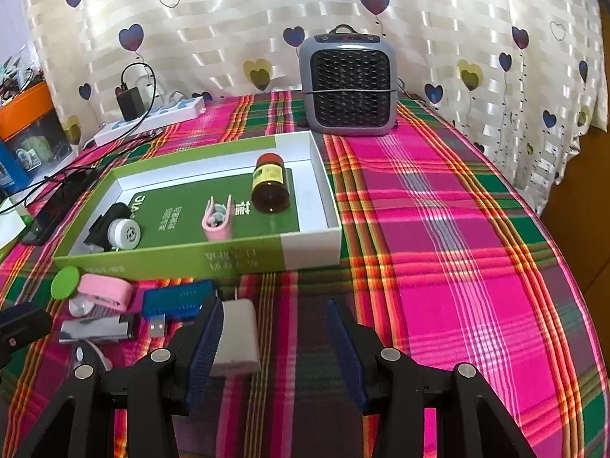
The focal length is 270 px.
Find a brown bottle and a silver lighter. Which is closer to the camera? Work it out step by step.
Brown bottle: at (270, 189), depth: about 21.0 cm
Silver lighter: at (100, 329), depth: about 15.5 cm
Compare the depths: 15.5 < 21.0
Closer: silver lighter
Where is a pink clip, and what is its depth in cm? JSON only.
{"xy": [216, 222], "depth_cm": 21.1}
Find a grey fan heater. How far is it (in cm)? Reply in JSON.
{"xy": [349, 86], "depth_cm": 26.8}
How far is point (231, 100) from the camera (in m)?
0.510
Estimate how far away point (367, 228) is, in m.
0.202
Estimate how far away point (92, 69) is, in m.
0.450
